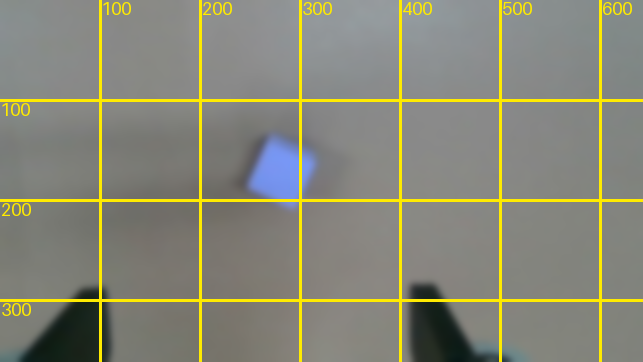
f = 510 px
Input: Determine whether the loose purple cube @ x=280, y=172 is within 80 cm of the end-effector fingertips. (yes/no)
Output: yes
